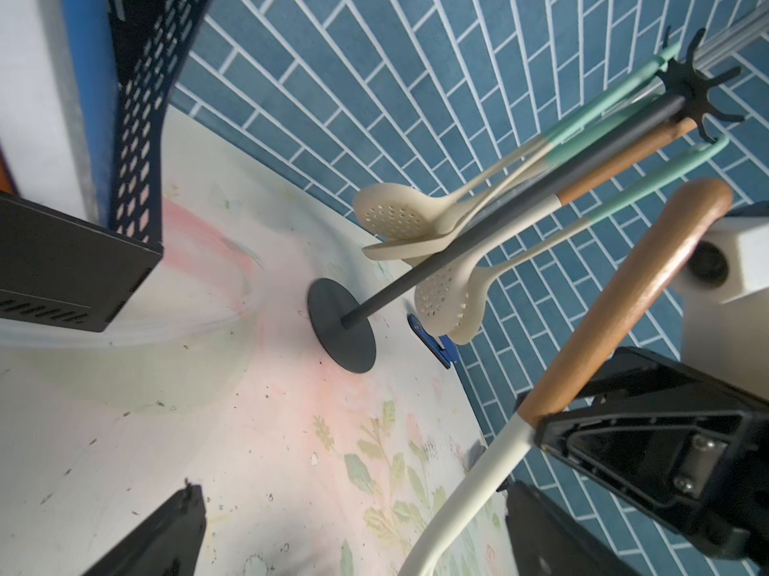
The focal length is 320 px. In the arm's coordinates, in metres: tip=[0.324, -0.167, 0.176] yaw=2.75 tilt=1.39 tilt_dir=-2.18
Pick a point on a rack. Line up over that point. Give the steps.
Rack: at (353, 349)
Going straight down, the gripper lands at: (114, 573)
Offset right in the picture ≈ 0.183 m
Offset up in the picture ≈ 0.254 m
Picture right, in the arm's axes = (cos(yaw), sin(yaw)) = (cos(2.75), sin(2.75)) = (-0.924, 0.382)
Picture up, in the arm's axes = (-sin(yaw), cos(yaw)) = (-0.382, -0.924)
Move = offset right × picture right + offset up × picture up = 0.183 × (-0.924, 0.382) + 0.254 × (-0.382, -0.924) = (-0.266, -0.165) m
Target = tip + move = (0.324, -0.167) + (-0.266, -0.165) = (0.058, -0.332) m
Distance to move = √((-0.266)² + (-0.165)²) = 0.313 m
Already lined up (within 0.02 m)? 0.313 ≥ 0.02, so no
